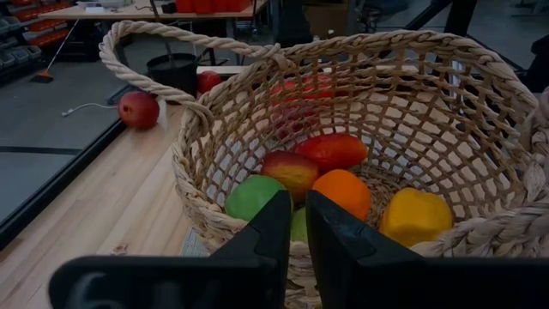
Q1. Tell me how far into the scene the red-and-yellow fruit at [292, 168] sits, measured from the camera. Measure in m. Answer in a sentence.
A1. The range from the camera to the red-and-yellow fruit at [292, 168] is 0.324m.

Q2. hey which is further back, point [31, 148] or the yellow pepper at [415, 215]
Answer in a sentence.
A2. Comparing the yellow pepper at [415, 215] and point [31, 148], the more distant object is point [31, 148].

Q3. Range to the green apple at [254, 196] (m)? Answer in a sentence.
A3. The green apple at [254, 196] has a depth from the camera of 0.302m.

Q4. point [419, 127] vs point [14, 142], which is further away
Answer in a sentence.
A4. Looking at point [419, 127] and point [14, 142], the one further back is point [14, 142].

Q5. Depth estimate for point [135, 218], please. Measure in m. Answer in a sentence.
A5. As far as I can tell, point [135, 218] is 0.399m from the camera.

